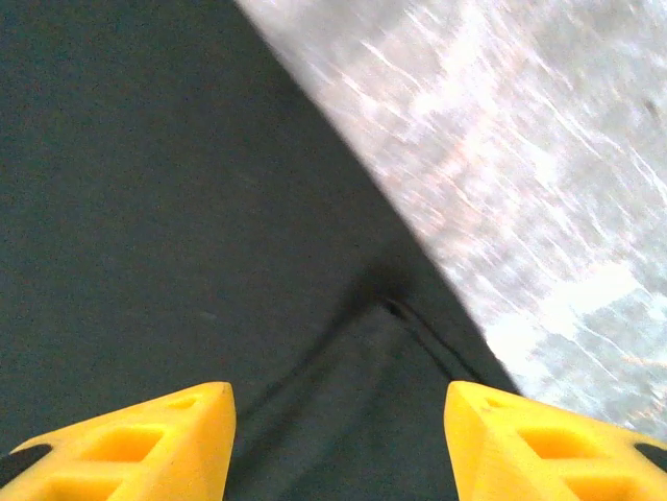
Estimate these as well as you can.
Pixel <635, 144> is at a depth of 14.8 centimetres.
Looking through the camera, pixel <462, 254> is about 17.0 centimetres away.
Pixel <553, 402> has a depth from the camera of 17.8 centimetres.
